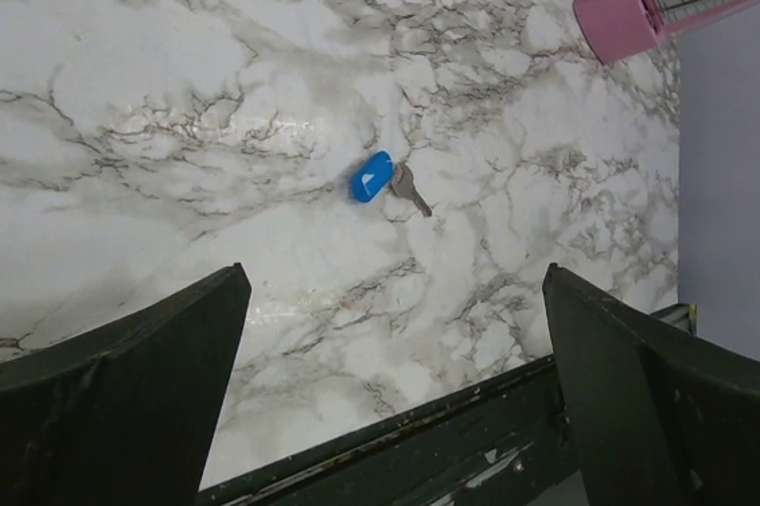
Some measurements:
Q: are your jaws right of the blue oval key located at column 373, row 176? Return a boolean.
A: True
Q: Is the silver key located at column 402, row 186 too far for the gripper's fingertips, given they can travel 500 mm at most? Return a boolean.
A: False
